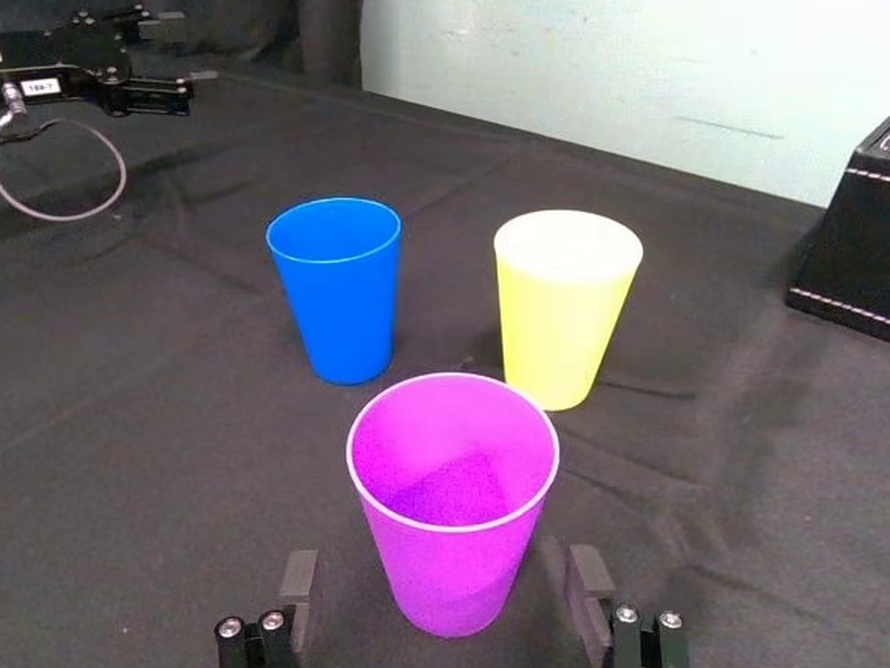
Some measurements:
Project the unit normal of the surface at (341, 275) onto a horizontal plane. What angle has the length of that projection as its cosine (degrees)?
Roughly 7°.
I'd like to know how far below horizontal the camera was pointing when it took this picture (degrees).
Roughly 38°.
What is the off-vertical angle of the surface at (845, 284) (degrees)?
Roughly 0°.
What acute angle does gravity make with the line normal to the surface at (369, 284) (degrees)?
Roughly 83°.
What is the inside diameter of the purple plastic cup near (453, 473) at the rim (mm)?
Roughly 59 millimetres.
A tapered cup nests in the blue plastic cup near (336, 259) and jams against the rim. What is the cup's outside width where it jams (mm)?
Roughly 58 millimetres.
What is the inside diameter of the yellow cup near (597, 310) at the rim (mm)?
Roughly 59 millimetres.
